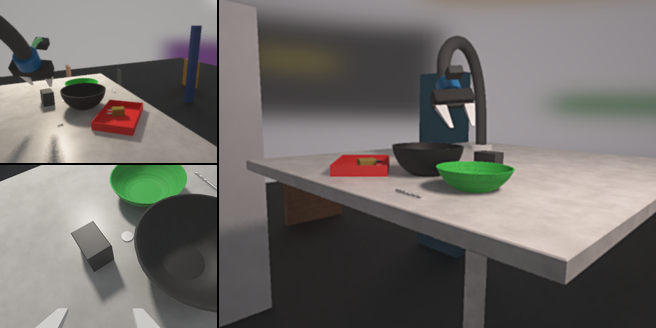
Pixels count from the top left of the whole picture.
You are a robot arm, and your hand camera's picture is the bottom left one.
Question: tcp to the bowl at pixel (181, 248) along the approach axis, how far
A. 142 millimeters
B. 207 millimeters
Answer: A. 142 millimeters

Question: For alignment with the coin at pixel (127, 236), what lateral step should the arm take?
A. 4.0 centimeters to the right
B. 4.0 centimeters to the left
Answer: A. 4.0 centimeters to the right

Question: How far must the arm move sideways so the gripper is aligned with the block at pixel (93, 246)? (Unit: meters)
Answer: 0.017 meters to the left

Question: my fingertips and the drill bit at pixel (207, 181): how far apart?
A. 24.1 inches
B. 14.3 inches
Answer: B. 14.3 inches

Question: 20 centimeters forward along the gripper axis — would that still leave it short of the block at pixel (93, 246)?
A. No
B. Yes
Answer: A. No

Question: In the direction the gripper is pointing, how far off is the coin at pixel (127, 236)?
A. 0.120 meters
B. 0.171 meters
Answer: B. 0.171 meters

